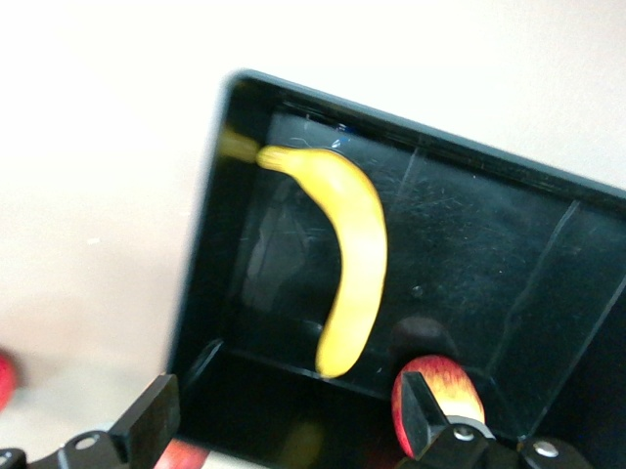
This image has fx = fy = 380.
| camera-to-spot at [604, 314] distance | 0.31 metres |
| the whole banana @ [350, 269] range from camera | 0.27 metres |
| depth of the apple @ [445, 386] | 0.28 metres |
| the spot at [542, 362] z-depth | 0.32 metres |
